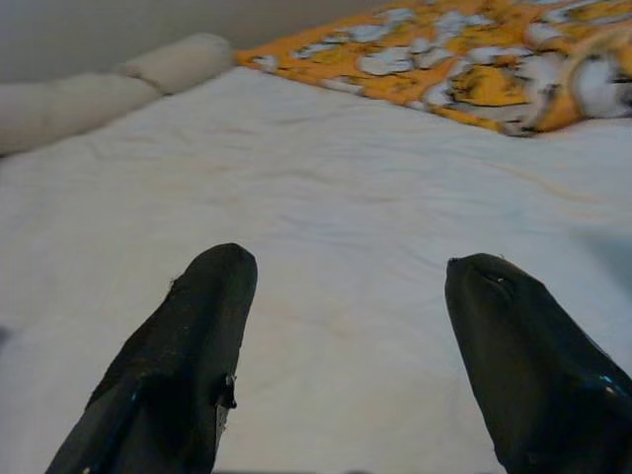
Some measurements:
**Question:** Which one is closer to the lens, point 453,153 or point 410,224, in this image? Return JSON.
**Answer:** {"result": "point 410,224"}

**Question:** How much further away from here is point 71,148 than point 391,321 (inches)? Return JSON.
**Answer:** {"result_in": 21.0}

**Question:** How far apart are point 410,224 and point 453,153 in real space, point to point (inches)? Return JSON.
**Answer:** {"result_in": 6.2}

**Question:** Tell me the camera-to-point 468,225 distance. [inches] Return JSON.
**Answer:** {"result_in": 16.7}

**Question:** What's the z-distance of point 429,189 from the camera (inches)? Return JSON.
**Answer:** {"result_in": 19.2}

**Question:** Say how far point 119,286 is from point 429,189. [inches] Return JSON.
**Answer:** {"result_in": 14.9}

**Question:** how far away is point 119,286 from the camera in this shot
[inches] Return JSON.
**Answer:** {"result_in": 18.2}

